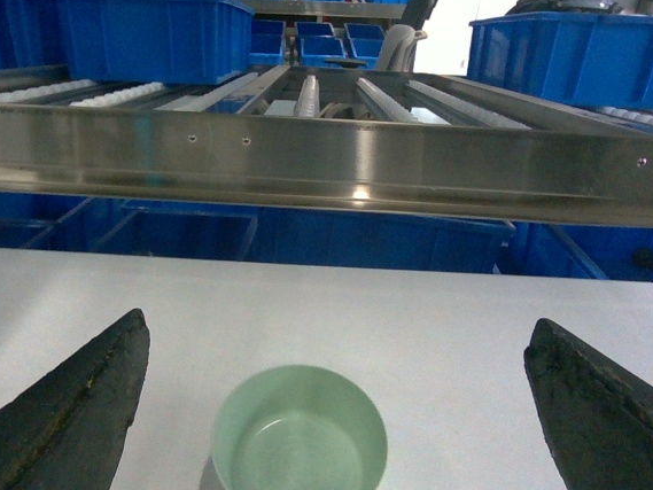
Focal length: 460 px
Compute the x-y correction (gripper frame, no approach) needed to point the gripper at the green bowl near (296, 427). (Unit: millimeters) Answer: To line the gripper up with the green bowl near (296, 427) in its own frame, it should move 12 mm to the left and 253 mm down.
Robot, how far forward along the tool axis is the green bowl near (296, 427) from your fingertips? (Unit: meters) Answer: Moving straight along its axis, the tool tip reaches the level of the green bowl near (296, 427) after 0.157 m.
